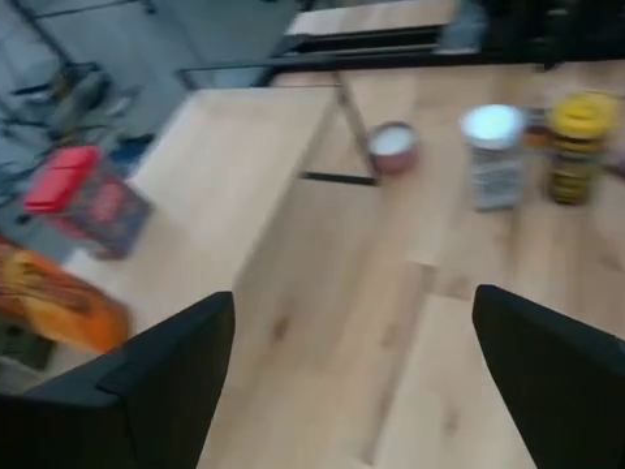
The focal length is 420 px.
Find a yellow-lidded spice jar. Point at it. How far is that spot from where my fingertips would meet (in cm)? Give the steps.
Where the fingertips would meet: pixel (357, 312), depth ≈ 11.0 cm
Yellow-lidded spice jar: pixel (582, 116), depth ≈ 34.1 cm
Ahead = object depth - fingertip depth = 34.1 - 11.0 = 23.1 cm
Right of the fingertips ≈ 20.6 cm
Down from the fingertips ≈ -11.8 cm
Total distance = sqrt(ahead^2 + right^2 + down^2) = sqrt(23.1^2 + 20.6^2 + (-11.8)^2) = 33.1 cm
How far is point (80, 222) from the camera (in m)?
0.331
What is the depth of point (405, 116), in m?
0.569
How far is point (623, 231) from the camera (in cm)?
38.7
